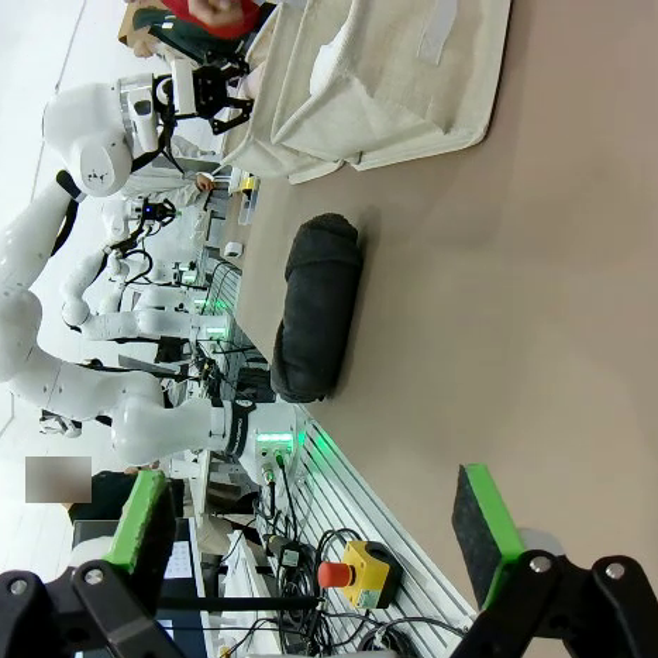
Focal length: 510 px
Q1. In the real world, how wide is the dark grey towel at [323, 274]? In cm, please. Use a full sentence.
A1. To grasp the dark grey towel at [323, 274], the gripper must open about 7.5 cm.

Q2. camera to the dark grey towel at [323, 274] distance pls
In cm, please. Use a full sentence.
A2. In camera coordinates, the dark grey towel at [323, 274] has a depth of 53.8 cm.

